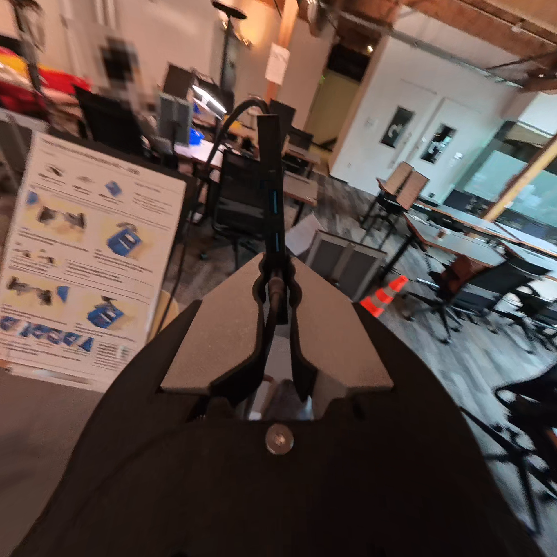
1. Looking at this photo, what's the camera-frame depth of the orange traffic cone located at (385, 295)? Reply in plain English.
I'd say 165.5 centimetres.
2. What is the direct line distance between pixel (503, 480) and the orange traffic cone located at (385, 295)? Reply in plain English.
134.8 centimetres or so.
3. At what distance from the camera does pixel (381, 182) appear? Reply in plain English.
The camera is 401.1 centimetres from pixel (381, 182).
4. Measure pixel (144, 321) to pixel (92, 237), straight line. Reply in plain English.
Estimated: 19.0 centimetres.
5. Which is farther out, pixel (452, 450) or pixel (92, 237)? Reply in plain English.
That would be pixel (92, 237).
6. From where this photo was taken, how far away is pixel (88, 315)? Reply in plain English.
Approximately 46.6 centimetres.
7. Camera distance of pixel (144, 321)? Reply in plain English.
It's roughly 47.7 centimetres from the lens.
